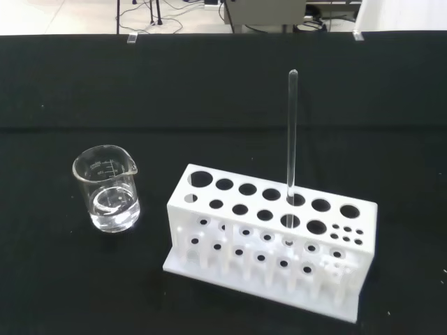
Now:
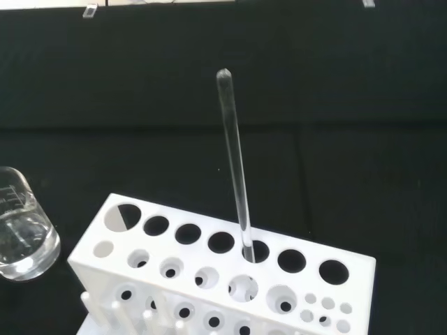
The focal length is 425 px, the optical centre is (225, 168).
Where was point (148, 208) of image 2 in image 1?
[217, 173]
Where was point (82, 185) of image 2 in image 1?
[149, 168]
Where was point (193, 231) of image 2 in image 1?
[250, 188]
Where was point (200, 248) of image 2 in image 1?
[258, 197]
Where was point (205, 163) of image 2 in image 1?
[241, 154]
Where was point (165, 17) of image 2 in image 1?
[196, 45]
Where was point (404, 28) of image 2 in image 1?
[388, 58]
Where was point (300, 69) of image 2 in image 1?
[308, 87]
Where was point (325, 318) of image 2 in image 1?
[346, 237]
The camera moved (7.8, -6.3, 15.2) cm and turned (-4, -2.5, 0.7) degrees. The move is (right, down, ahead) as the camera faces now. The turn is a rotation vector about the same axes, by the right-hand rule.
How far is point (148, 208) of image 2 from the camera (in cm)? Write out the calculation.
Match in image 1: (217, 173)
Lens distortion: small
Corrected for the turn = (217, 173) rotated by (4, 2.5, -0.7) degrees = (235, 143)
Parallax in x = 235 - 148 = 87 px
Pixels from centre = 235 - 225 = 10 px
Depth = (focal length * move right - pixels from centre * move ahead) / parallax = (425 * 7.8 - 10 * 15.2) / 87 = (3315 - 152) / 87 = 3163 / 87 = 36.4 cm
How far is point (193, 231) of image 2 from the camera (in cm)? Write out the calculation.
Match in image 1: (250, 188)
Lens distortion: small
Corrected for the turn = (250, 188) rotated by (4, 2.5, -0.7) degrees = (269, 158)
Parallax in x = 269 - 193 = 76 px
Pixels from centre = 269 - 225 = 44 px
Depth = (focal length * move right - pixels from centre * move ahead) / parallax = (425 * 7.8 - 44 * 15.2) / 76 = (3315 - 668.8) / 76 = 2646.2 / 76 = 34.8 cm
